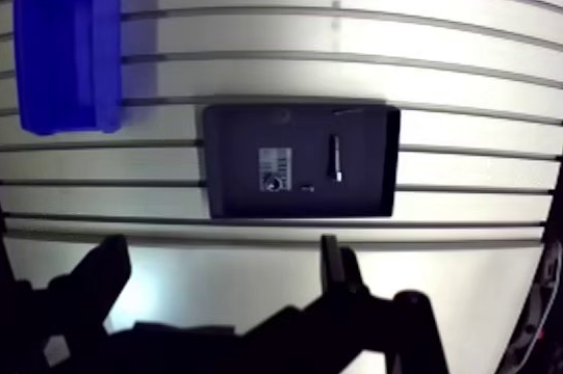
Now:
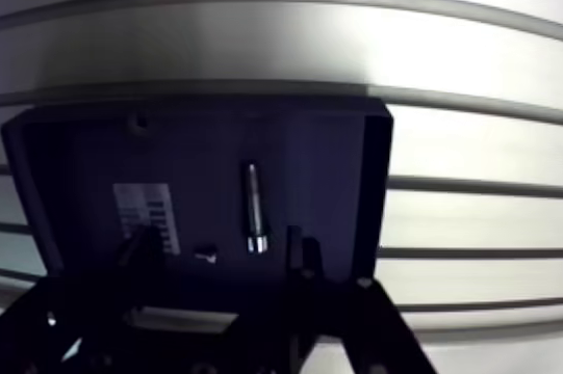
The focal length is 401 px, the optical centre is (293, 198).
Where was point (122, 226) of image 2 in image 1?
[259, 174]
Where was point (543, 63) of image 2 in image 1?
[472, 85]
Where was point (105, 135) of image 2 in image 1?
[259, 121]
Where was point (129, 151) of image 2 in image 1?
[272, 130]
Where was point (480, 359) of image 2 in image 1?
[462, 265]
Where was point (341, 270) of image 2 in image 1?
[376, 197]
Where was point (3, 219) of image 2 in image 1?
[164, 177]
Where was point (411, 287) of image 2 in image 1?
[415, 209]
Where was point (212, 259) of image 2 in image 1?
[312, 189]
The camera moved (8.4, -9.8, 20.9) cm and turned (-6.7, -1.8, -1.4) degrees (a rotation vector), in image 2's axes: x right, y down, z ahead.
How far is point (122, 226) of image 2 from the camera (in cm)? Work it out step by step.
In image 1: (259, 174)
Lens distortion: too large to triangulate
Depth ≈ 23.3 cm
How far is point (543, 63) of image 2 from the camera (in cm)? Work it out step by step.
In image 1: (472, 85)
Lens distortion: too large to triangulate
Depth ≈ 18.0 cm
